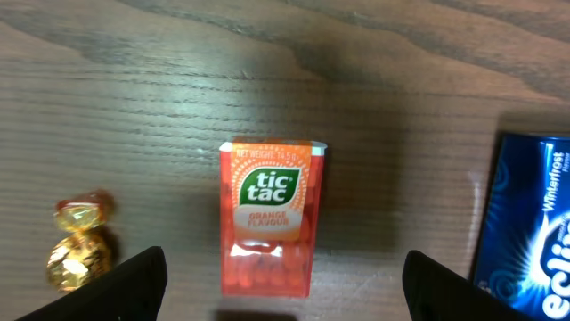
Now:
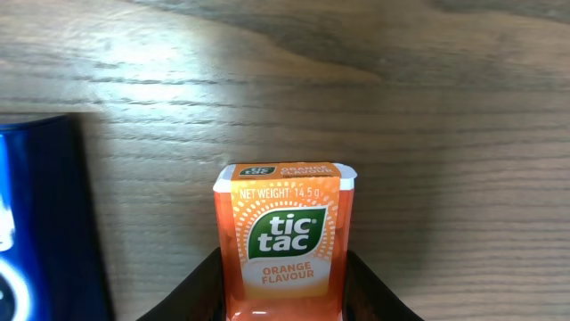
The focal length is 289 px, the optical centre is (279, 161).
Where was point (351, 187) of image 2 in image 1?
moved
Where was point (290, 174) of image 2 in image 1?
moved
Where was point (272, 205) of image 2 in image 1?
moved
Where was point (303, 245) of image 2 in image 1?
moved
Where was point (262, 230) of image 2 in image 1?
moved
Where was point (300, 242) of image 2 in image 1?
moved
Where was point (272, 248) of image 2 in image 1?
moved
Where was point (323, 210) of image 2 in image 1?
moved
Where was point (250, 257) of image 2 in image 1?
moved
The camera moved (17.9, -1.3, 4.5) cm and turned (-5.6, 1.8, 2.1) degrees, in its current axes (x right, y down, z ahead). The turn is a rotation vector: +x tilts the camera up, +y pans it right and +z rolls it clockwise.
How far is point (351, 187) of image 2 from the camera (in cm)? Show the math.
Match in image 1: it moved, so can't triangulate
Depth by eye ~ 8.0 cm
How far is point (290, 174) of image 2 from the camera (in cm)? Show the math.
Match in image 1: it moved, so can't triangulate
Depth by eye ~ 8.2 cm
